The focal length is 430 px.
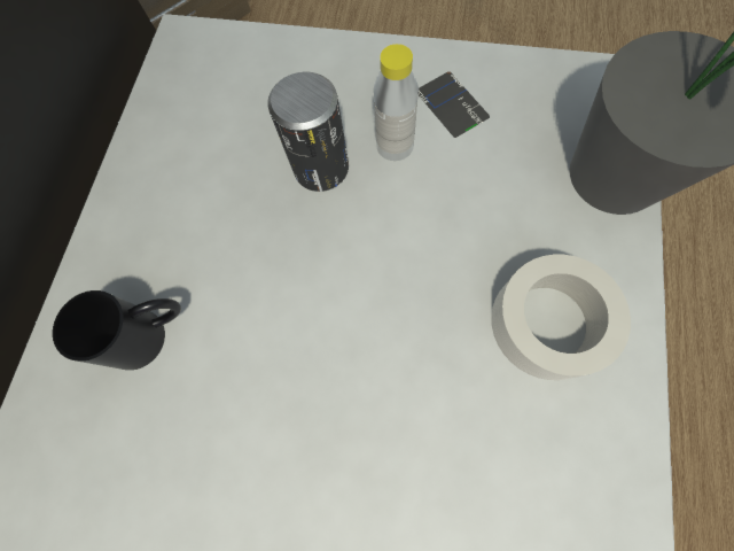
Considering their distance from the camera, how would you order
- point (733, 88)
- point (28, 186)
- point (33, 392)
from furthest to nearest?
1. point (28, 186)
2. point (33, 392)
3. point (733, 88)

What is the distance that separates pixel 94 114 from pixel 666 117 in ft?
2.115

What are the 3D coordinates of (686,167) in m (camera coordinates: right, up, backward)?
(0.261, 0.089, -0.352)

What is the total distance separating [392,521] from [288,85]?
1.364ft

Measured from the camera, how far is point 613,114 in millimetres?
369

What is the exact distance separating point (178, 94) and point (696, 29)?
1799 millimetres

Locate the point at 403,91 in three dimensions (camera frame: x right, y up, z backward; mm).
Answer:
(35, 177, -413)

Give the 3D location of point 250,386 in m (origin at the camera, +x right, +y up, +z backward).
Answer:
(-0.119, -0.113, -0.440)

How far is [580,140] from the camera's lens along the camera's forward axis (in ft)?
1.470

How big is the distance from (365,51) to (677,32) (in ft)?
1.127

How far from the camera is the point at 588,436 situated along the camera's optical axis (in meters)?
0.408

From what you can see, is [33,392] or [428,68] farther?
[428,68]

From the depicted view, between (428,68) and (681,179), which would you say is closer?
(681,179)

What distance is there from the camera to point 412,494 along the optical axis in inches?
15.79

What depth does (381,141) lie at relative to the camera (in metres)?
0.489

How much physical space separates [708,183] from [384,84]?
1377mm

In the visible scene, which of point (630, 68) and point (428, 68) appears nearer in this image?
point (630, 68)

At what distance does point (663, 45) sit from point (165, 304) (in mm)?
517

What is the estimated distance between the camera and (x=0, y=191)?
45.2 cm

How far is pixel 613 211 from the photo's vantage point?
18.59 inches

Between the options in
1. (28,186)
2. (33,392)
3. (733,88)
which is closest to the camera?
(733,88)

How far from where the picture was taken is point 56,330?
0.391 meters

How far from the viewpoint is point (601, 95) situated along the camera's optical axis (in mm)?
379
